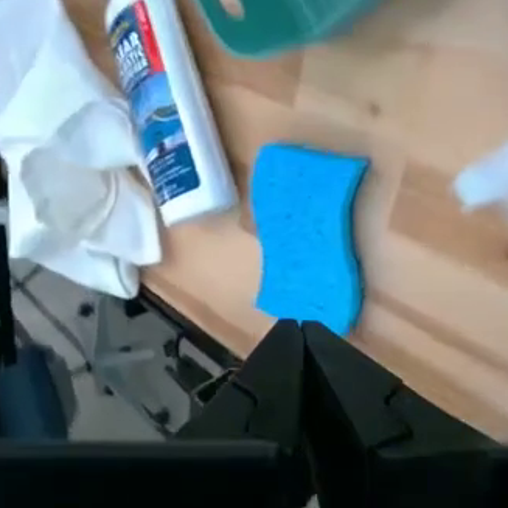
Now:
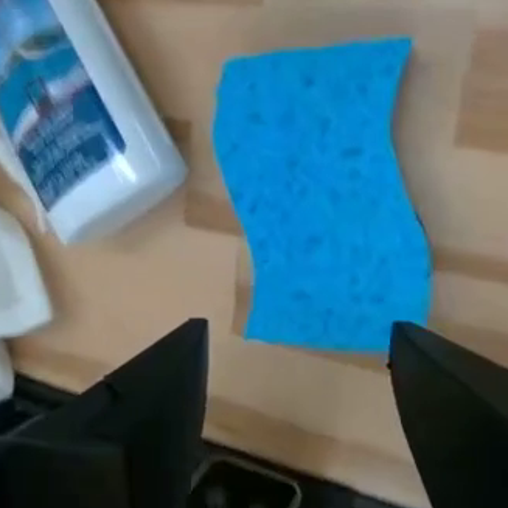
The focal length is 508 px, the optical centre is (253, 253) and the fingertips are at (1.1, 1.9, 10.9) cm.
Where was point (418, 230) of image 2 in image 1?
[349, 273]
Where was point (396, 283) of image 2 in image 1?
[334, 301]
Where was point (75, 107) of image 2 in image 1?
[176, 155]
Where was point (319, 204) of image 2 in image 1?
[302, 243]
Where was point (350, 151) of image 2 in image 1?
[318, 219]
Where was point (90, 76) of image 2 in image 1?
[187, 139]
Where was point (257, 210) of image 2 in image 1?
[268, 237]
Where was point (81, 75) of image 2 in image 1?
[182, 137]
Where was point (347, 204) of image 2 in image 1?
[315, 247]
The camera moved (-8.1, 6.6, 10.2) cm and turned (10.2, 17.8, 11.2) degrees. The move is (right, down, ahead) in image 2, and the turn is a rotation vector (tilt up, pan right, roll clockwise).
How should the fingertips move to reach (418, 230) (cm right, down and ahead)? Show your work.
In image 1: (349, 273)
Lens distortion: small
With the camera's turn undone = (349, 273) rotated by (-10.2, -17.8, -11.2) degrees = (202, 361)
Shift in x = 202 − 418 = -216 px
Pixels from centre = 202 − 253 = -51 px
Depth = (focal length × move right − pixels from centre × move ahead) ÷ shift = (508 × (-8.1) − (-51) × 10.2) ÷ (-216) = (-4114.8 − (-520.2)) ÷ (-216) = -3594.6 ÷ (-216) = 16.6 cm
Right of the camera = (x − centre x) × depth ÷ focal length = (418 − 253) × 16.6 ÷ 508 = 5.4 cm
Down from the camera = (y − centre y) × depth ÷ focal length = (230 − 253) × 16.6 ÷ 508 = -0.8 cm
From the fingertips = (right, down, depth) − fingertips = (5.4, -0.8, 16.6) − (1.1, 1.9, 10.9) = (4.3, -2.7, 5.7) cm
Would the fingertips close on that exact spot? no
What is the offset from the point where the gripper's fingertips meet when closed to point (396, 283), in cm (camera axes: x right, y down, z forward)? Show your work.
In image 1: (334, 301)
Lens distortion: small
With the camera's turn undone = (334, 301) rotated by (-10.2, -17.8, -11.2) degrees = (193, 393)
Shift in x = 193 − 396 = -203 px
Pixels from centre = 193 − 253 = -60 px
Depth = (focal length × move right − pixels from centre × move ahead) ÷ shift = (508 × (-8.1) − (-60) × 10.2) ÷ (-203) = (-4114.8 − (-612)) ÷ (-203) = -3502.8 ÷ (-203) = 17.3 cm
Right of the camera = (x − centre x) × depth ÷ focal length = (396 − 253) × 17.3 ÷ 508 = 4.9 cm
Down from the camera = (y − centre y) × depth ÷ focal length = (283 − 253) × 17.3 ÷ 508 = 1.0 cm
From the fingertips = (right, down, depth) − fingertips = (4.9, 1.0, 17.3) − (1.1, 1.9, 10.9) = (3.8, -0.9, 6.4) cm
Would the fingertips close on that exact spot? no
